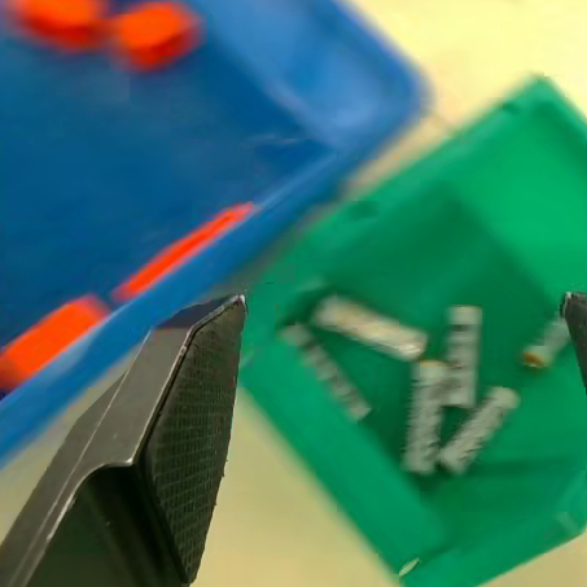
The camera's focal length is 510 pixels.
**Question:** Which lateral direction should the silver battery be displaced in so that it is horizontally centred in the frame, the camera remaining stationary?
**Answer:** left

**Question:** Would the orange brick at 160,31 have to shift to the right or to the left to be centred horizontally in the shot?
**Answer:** right

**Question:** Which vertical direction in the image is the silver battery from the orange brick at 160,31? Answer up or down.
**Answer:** down

